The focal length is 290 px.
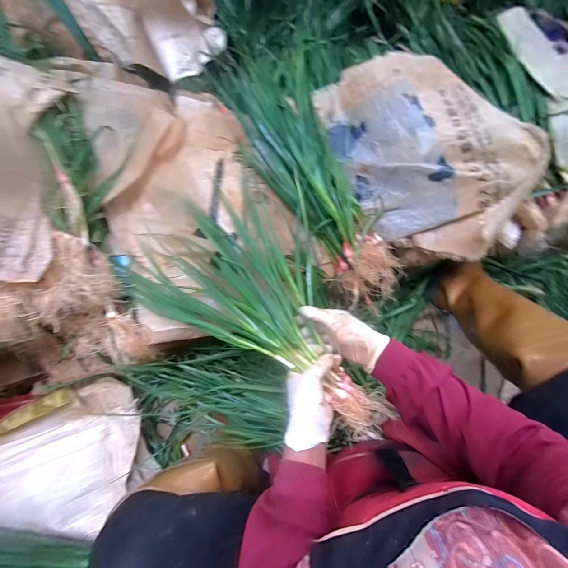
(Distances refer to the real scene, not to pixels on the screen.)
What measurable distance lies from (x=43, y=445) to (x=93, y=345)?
26.4 cm

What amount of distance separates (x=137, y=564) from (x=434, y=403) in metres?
0.35

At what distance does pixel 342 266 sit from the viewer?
651mm

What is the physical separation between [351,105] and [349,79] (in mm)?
58

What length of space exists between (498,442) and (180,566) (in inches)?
13.60

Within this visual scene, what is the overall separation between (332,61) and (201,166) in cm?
40.6

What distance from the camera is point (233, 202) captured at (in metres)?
0.57

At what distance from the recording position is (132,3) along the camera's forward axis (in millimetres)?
720

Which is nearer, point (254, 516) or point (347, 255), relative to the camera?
point (254, 516)

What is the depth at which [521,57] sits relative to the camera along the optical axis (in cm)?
65.8

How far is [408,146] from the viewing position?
57.7cm

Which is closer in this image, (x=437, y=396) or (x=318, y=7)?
(x=437, y=396)

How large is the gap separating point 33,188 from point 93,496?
61.7cm

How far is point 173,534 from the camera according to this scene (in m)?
0.28

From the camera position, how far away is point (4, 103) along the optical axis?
46.9cm

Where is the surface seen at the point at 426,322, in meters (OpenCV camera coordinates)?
(0.390, 0.105, 0.794)

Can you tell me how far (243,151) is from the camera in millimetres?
605

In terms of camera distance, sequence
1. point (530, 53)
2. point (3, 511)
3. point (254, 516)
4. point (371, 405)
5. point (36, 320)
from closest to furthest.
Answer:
point (254, 516) < point (371, 405) < point (36, 320) < point (3, 511) < point (530, 53)

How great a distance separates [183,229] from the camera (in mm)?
591

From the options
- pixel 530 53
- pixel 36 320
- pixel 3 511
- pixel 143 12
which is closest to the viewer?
pixel 36 320

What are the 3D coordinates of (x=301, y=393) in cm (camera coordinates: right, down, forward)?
(2.5, 15.3, 40.2)

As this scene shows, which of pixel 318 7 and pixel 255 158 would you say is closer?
pixel 255 158

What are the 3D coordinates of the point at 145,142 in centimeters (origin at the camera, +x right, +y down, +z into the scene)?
(-29.3, -29.9, 61.0)
